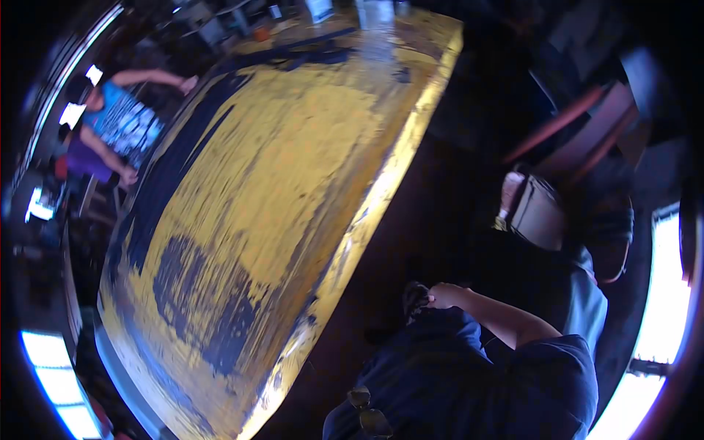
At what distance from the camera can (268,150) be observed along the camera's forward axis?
596 mm

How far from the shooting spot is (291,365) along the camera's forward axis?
19.28 inches

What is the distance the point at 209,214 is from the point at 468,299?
2.374ft

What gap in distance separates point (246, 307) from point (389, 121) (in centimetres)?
62.5

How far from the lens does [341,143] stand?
1.867 ft

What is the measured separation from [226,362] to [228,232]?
0.373 meters

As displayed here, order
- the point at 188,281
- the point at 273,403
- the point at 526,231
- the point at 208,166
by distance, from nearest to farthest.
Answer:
the point at 273,403 < the point at 188,281 < the point at 208,166 < the point at 526,231

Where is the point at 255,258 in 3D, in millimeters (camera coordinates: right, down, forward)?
(-246, 71, 529)

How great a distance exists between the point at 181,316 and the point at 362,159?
721 mm

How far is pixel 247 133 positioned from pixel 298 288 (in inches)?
20.30

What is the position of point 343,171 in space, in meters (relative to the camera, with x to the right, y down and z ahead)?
(-0.024, -0.146, 0.548)

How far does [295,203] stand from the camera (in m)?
0.545

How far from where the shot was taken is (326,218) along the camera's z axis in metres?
0.526

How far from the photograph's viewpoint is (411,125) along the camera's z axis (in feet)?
1.887

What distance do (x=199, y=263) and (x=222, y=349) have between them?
257mm

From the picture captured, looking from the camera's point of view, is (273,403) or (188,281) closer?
(273,403)

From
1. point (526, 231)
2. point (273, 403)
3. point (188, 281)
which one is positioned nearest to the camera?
point (273, 403)

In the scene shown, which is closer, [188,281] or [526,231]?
[188,281]

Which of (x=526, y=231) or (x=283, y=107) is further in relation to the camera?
(x=526, y=231)

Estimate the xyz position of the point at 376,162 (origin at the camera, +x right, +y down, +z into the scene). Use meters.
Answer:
(0.058, -0.169, 0.543)

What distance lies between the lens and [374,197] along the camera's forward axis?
1.781ft

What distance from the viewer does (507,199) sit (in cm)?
77.2

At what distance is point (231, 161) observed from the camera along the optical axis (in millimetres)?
610
